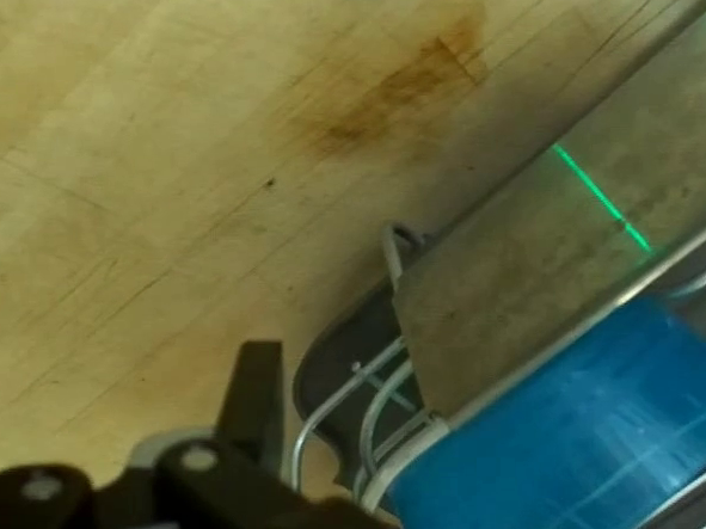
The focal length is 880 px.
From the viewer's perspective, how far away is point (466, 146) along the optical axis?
31.9 centimetres

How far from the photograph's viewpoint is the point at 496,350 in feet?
0.74

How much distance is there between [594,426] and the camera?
216mm

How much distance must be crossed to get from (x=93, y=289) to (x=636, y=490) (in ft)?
0.69

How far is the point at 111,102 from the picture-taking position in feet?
0.96

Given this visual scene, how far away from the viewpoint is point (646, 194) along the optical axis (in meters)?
0.22

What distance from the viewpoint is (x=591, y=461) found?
0.21 m

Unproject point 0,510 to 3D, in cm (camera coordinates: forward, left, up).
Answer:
(10.2, 4.1, -2.9)

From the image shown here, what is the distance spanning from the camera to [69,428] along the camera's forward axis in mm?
370

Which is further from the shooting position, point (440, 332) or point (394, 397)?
point (394, 397)

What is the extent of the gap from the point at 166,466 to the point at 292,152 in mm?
209

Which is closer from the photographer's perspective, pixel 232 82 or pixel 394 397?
pixel 394 397

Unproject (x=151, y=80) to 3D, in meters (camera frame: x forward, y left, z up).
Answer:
(0.289, 0.066, 0.061)

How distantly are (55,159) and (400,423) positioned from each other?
14.8cm

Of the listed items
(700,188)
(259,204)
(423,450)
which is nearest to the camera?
(700,188)

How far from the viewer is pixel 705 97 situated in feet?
0.72

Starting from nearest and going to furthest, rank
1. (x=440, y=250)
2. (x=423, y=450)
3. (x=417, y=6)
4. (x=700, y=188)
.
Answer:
(x=700, y=188), (x=423, y=450), (x=440, y=250), (x=417, y=6)

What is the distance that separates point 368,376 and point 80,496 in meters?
0.20

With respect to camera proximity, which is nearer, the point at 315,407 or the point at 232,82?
the point at 232,82

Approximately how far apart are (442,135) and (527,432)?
0.13 m

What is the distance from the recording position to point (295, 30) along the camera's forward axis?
0.940ft

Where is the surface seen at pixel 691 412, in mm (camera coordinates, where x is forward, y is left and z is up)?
(218, -84, -37)

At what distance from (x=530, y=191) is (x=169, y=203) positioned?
0.14 meters
